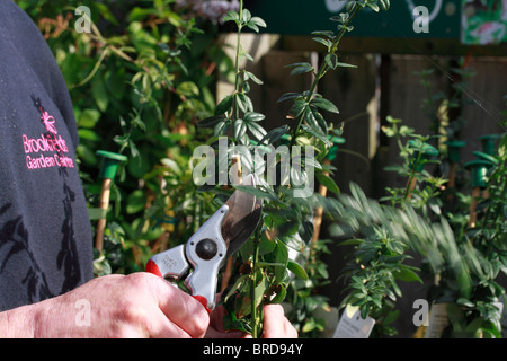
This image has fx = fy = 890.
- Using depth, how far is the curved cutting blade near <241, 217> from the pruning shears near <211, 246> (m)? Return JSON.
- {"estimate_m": 0.036}
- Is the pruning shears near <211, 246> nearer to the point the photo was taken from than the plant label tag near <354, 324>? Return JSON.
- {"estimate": true}
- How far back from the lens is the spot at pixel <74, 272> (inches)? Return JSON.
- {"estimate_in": 36.4}
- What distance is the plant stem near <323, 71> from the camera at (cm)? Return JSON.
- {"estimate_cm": 74.1}
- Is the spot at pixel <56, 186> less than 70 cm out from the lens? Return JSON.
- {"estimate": false}
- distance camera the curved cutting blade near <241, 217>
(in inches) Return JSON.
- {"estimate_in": 28.3}
